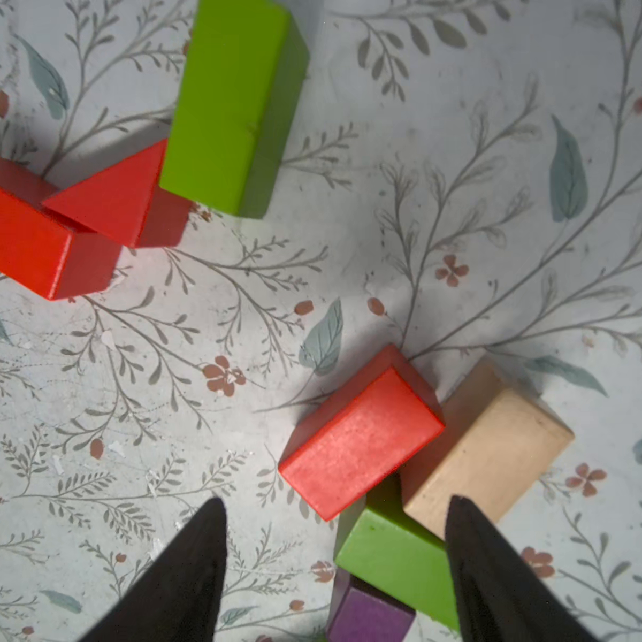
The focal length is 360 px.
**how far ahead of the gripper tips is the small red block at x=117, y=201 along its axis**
~0.069 metres

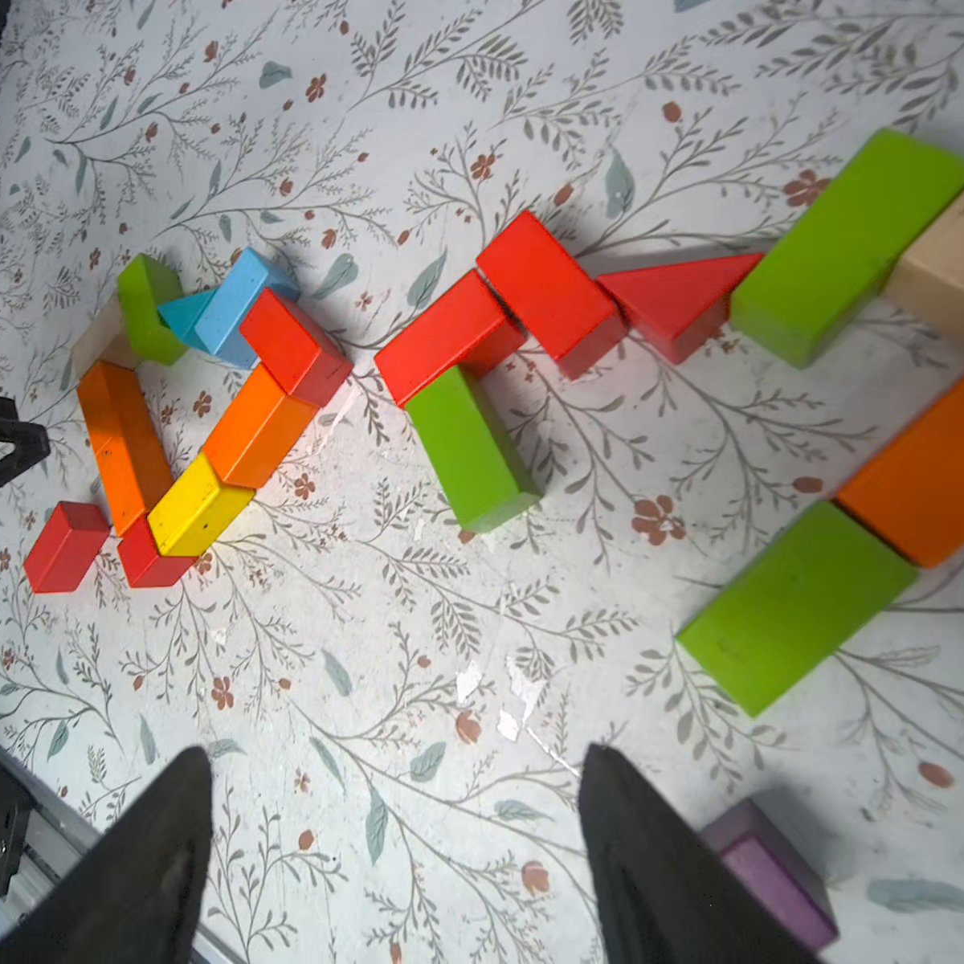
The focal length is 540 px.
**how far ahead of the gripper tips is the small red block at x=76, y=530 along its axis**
~0.248 metres

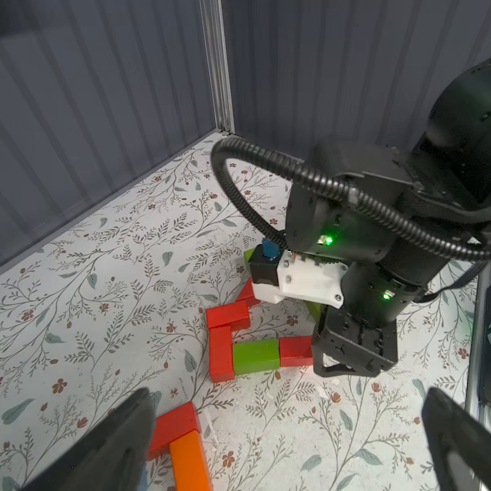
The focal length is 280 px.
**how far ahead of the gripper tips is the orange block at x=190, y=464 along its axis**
~0.095 metres

